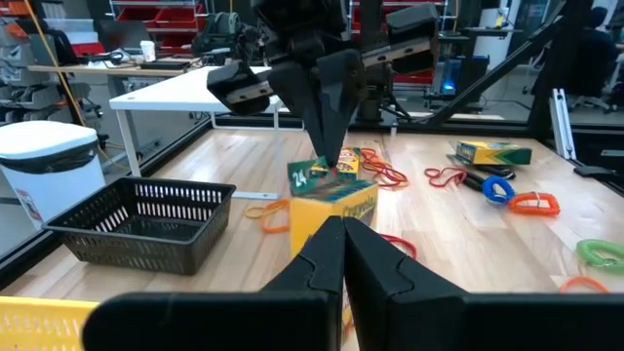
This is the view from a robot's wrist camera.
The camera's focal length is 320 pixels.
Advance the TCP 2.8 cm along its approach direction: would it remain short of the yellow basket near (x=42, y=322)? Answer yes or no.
Yes
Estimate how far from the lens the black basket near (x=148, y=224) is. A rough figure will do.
39 cm
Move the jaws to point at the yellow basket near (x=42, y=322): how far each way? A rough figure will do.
Left by 20 cm / down by 11 cm
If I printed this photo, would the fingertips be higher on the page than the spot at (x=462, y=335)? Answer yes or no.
Yes
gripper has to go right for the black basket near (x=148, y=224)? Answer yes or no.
No
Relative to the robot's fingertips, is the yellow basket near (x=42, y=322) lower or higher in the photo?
Lower
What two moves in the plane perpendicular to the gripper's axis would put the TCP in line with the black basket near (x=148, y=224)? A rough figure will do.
Left by 22 cm / down by 13 cm
